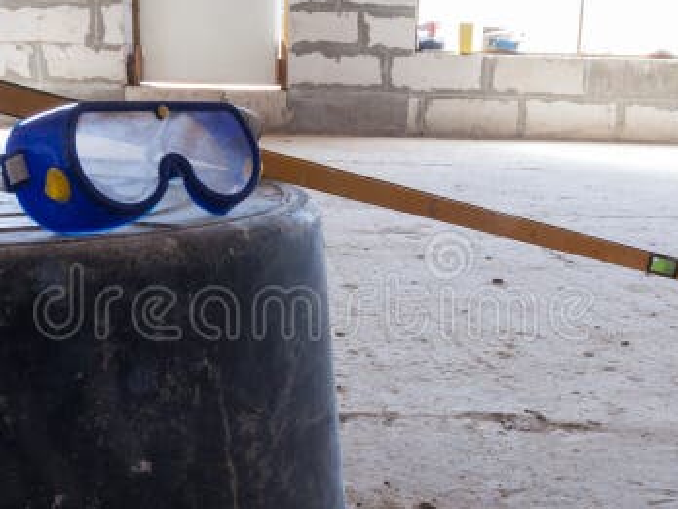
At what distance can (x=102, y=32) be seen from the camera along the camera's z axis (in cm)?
551

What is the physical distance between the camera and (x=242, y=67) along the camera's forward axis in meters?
5.84

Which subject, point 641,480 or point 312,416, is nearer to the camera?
point 312,416

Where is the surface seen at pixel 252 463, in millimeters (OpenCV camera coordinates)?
(-62, 150, 649)

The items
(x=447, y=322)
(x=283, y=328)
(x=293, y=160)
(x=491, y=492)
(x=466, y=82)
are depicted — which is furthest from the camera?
(x=466, y=82)

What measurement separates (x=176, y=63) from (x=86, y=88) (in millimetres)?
603

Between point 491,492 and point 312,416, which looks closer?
point 312,416

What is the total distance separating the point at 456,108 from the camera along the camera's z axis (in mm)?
5700

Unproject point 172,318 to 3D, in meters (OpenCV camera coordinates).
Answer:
(-0.11, 0.04, 0.59)

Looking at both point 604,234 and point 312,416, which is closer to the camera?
point 312,416

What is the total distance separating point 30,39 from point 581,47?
3500 mm

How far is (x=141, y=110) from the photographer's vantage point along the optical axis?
621mm

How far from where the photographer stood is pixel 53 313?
548 millimetres

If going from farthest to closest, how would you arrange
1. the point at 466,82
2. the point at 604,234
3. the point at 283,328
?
the point at 466,82, the point at 604,234, the point at 283,328

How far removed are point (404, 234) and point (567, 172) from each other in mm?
1749

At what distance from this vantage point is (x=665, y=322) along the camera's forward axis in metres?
1.86

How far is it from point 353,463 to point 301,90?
4563 millimetres

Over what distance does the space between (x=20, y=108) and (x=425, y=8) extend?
218 inches

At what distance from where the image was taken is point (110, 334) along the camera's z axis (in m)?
0.57

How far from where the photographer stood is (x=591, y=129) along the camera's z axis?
5777mm

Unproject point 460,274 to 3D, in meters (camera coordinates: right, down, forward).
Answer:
(0.29, 0.05, 2.18)

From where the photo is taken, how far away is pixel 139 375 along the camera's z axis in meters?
0.59

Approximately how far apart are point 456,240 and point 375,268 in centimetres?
39
